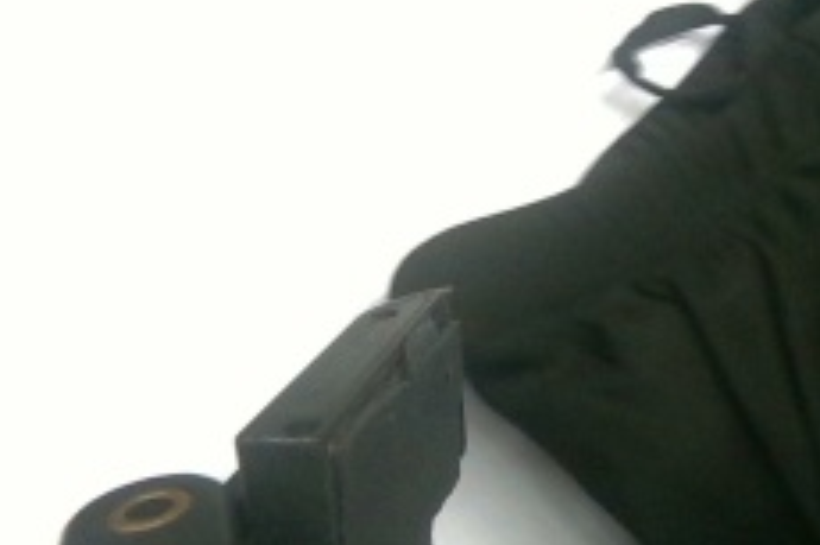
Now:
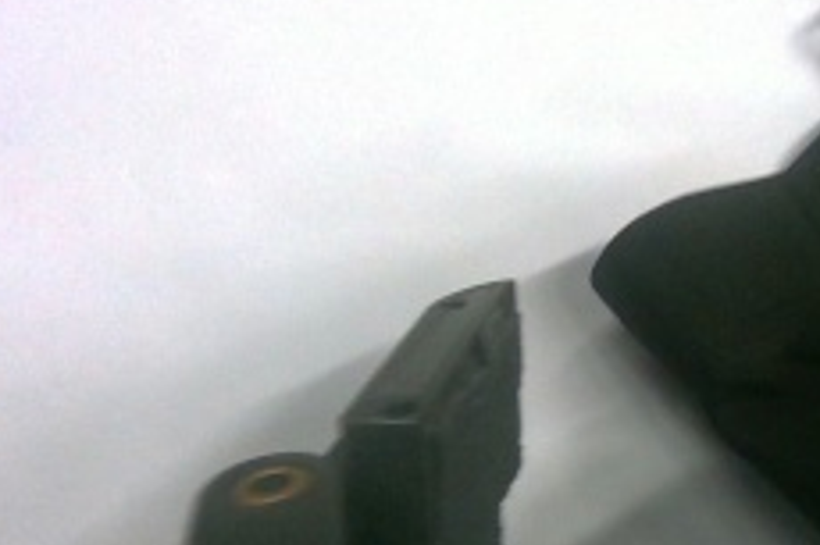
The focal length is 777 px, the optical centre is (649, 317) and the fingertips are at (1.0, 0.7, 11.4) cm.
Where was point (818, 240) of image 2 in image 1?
[588, 246]
